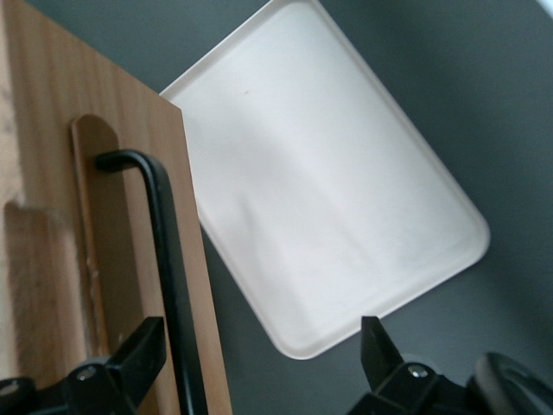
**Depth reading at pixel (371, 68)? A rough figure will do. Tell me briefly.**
Approximately 39 centimeters.

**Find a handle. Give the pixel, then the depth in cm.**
(168, 269), 16 centimeters

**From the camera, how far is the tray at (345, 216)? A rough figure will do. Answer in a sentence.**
Its depth is about 39 centimeters.

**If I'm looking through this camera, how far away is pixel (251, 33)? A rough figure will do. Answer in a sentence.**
I'd estimate 42 centimeters.

